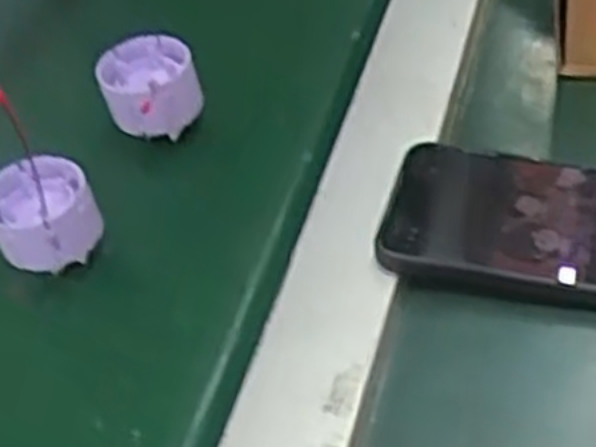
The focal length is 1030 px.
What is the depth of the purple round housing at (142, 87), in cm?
51.7
